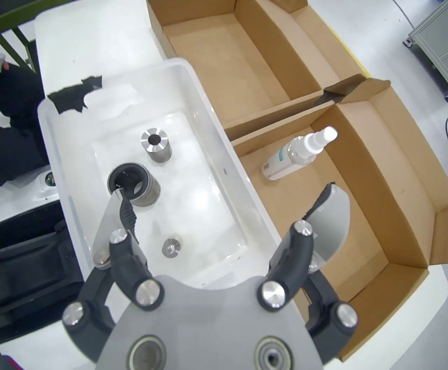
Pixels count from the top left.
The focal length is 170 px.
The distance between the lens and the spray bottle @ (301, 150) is 19.7 centimeters.
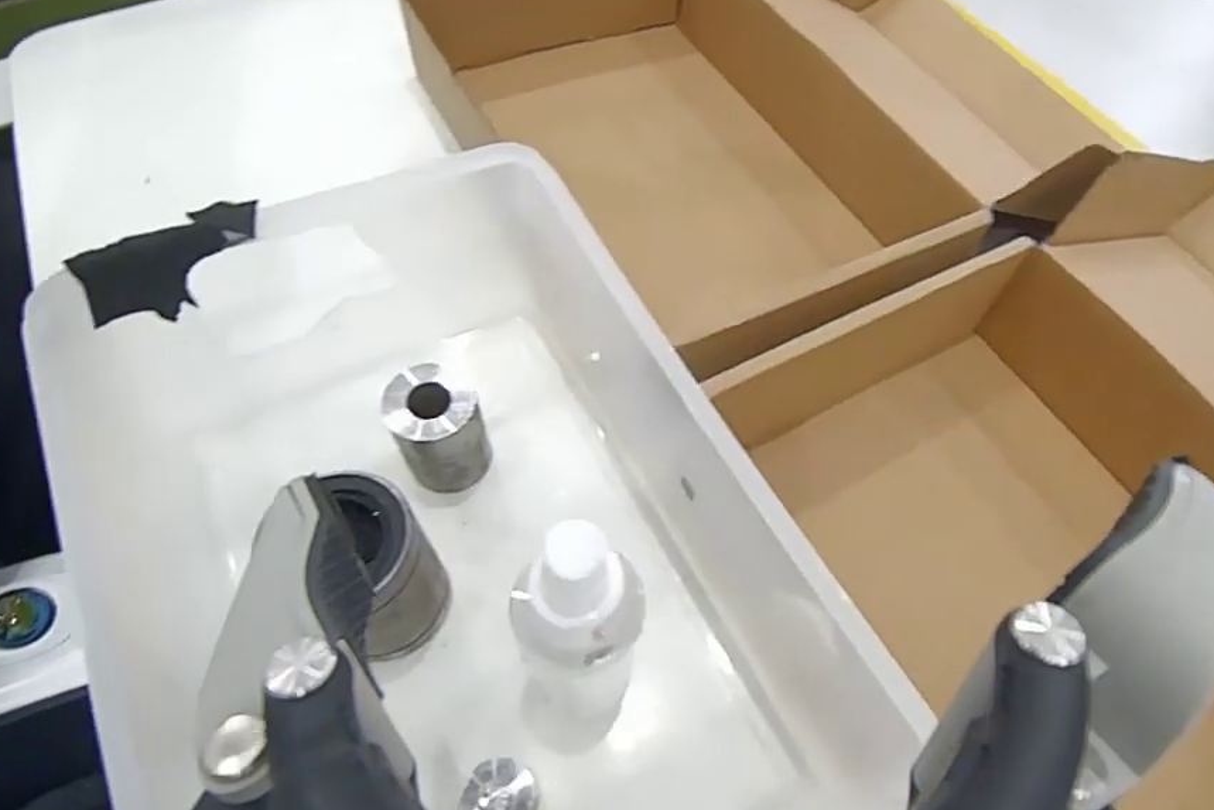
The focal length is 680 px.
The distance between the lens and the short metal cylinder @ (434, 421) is 27.2 centimeters.
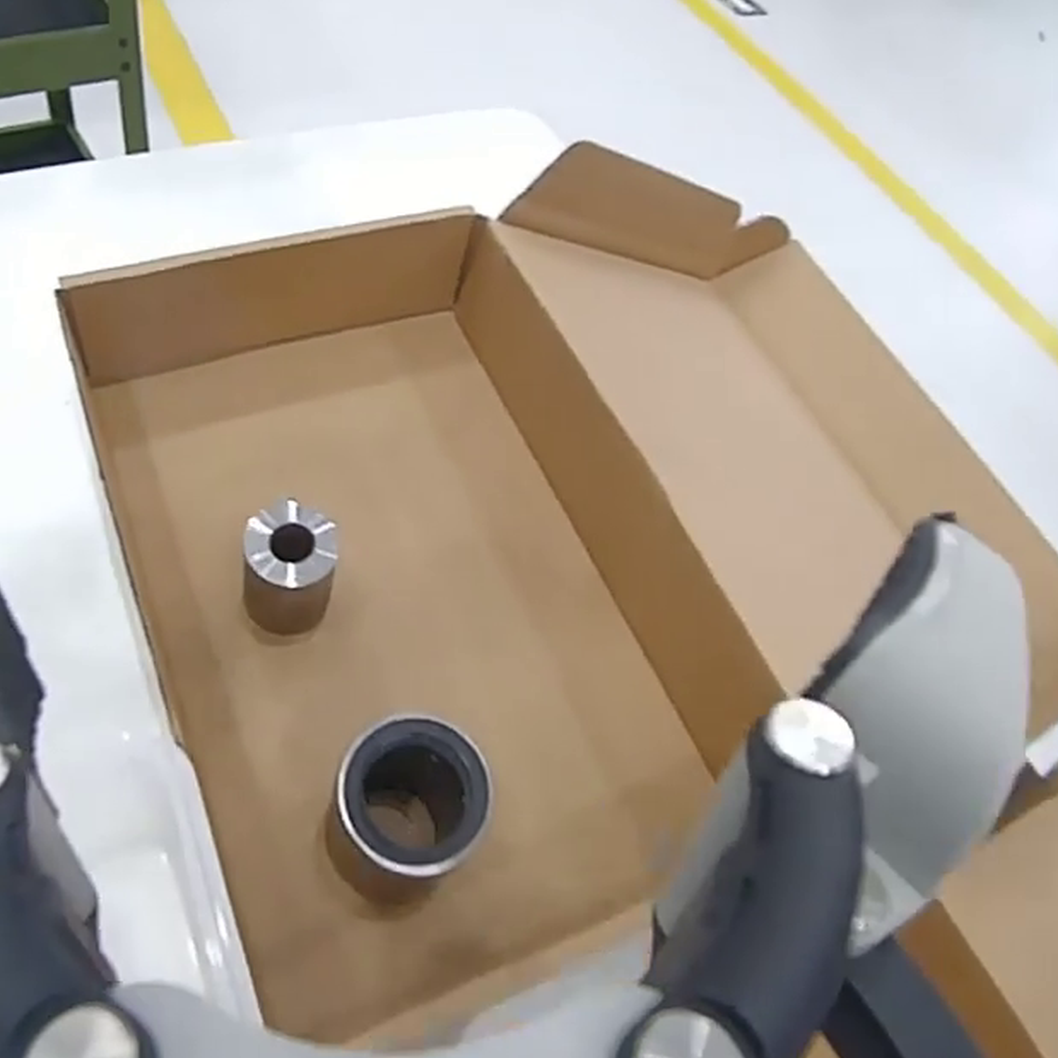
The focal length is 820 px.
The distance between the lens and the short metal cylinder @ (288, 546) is 33.0 centimeters.
